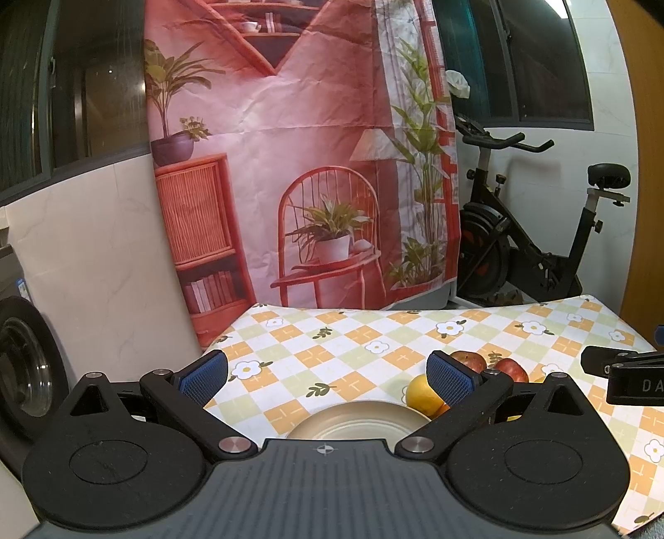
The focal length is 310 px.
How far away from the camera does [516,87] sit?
125.1 cm

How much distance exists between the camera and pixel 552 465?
0.043 m

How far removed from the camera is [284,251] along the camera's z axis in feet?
3.273

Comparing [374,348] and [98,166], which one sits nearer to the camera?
[374,348]

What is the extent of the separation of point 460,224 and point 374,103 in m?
0.727

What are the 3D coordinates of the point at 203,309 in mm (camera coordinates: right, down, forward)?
(-373, 87, 895)

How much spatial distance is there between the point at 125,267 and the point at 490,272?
5.369ft

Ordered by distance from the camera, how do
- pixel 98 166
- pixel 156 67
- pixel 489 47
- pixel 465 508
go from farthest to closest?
1. pixel 489 47
2. pixel 98 166
3. pixel 156 67
4. pixel 465 508

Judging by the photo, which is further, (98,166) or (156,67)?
(98,166)

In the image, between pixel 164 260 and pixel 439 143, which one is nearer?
pixel 164 260

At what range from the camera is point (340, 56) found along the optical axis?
2.912 ft

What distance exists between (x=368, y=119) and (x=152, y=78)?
2.456 ft

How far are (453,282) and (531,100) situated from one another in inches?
44.93

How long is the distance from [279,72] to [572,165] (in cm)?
135.3

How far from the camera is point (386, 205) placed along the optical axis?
1162 millimetres

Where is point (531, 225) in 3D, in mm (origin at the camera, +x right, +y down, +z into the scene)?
(1086, -291, 1364)

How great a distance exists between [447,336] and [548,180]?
126.4 cm

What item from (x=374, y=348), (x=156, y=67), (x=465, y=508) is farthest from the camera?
(x=156, y=67)

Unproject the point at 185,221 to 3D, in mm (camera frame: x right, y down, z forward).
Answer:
(-398, -167, 803)

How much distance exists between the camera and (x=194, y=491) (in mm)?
44

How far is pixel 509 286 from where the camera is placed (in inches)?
55.96

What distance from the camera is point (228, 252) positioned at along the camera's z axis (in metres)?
0.895

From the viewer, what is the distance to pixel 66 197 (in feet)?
2.636
